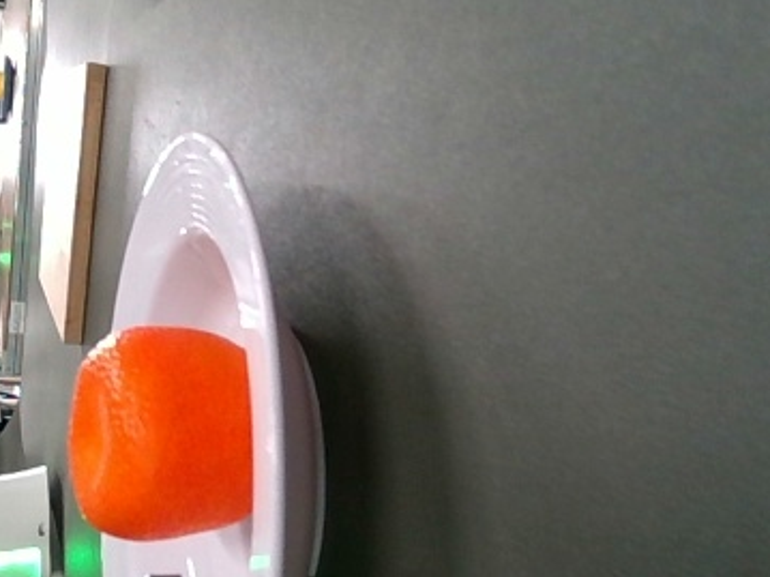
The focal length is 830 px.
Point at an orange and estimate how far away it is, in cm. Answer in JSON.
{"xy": [164, 397], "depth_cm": 22.6}
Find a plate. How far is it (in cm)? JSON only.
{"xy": [196, 273], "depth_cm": 29.2}
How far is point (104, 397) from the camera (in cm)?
23.6
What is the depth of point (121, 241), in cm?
56.8
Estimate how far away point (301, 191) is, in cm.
26.6
